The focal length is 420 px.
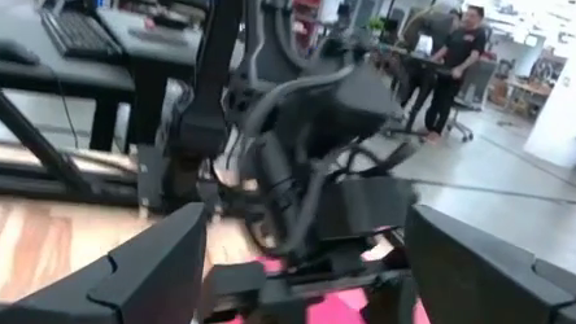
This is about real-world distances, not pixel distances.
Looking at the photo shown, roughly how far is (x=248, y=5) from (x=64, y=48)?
2.538 feet

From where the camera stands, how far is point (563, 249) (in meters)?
3.312

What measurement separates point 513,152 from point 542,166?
401 millimetres

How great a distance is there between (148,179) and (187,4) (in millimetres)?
842

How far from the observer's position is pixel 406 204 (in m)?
0.262

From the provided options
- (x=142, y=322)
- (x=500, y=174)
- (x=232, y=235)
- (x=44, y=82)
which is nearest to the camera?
(x=142, y=322)

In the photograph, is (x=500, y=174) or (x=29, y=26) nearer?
(x=29, y=26)

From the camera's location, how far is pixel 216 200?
0.646 meters

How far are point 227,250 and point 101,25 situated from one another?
3.081 feet

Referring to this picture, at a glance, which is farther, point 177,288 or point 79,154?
point 79,154

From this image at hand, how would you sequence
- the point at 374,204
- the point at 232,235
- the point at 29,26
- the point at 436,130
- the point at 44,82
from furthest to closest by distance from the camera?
1. the point at 436,130
2. the point at 29,26
3. the point at 44,82
4. the point at 232,235
5. the point at 374,204

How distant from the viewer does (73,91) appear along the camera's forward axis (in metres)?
0.885

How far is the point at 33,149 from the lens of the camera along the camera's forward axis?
0.518 metres

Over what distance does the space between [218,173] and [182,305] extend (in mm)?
607

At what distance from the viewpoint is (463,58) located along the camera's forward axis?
4.736 metres

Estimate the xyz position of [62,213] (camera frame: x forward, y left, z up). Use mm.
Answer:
(544, 297, -68)

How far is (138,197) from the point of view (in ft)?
1.956

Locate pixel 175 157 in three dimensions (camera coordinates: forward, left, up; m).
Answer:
(0.598, 0.161, 0.007)

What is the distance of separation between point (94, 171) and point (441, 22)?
472.8cm

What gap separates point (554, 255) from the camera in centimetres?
313.7

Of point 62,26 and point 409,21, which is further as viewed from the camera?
point 409,21

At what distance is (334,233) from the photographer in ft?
0.874

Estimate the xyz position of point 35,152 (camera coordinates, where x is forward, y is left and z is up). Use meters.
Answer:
(0.520, 0.321, 0.012)
